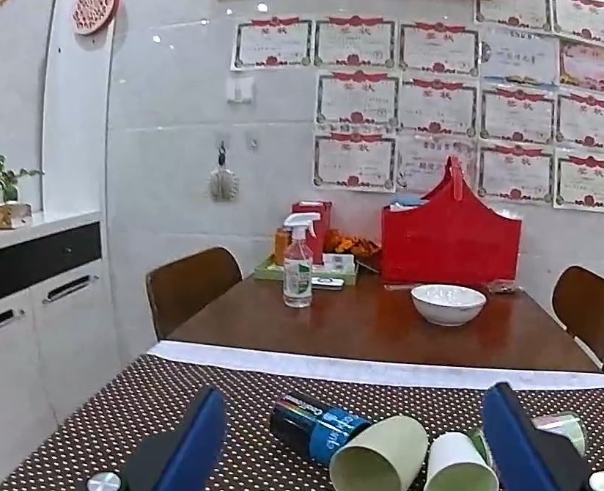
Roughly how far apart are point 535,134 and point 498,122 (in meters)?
0.136

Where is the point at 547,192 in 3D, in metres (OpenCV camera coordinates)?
(0.832, -0.193, 1.371)

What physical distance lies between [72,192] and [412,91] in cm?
140.3

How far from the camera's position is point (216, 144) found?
158.8 cm

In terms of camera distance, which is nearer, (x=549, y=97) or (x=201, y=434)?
(x=201, y=434)

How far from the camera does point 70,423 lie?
531mm

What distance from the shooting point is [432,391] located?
65.0cm

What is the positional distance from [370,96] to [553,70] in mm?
650

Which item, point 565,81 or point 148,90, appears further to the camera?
point 148,90

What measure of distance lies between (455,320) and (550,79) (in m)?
0.978

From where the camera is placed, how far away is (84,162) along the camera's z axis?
1.704 m

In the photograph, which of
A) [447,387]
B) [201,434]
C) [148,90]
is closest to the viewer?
[201,434]

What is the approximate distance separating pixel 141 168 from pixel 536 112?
1.458 metres

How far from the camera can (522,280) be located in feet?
4.708

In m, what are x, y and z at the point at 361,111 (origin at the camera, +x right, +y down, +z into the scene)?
(0.191, -0.453, 1.464)

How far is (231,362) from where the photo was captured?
751 mm

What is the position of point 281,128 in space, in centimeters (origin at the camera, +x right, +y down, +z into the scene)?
(-7.7, -40.4, 153.1)

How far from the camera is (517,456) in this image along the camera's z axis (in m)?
0.085

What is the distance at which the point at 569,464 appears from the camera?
0.242 ft

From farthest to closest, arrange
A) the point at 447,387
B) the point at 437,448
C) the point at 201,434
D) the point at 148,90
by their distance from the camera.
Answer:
the point at 148,90 → the point at 447,387 → the point at 437,448 → the point at 201,434

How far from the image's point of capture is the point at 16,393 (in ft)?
3.953

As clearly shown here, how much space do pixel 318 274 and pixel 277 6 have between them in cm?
96.6

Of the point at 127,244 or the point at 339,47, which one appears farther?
the point at 127,244
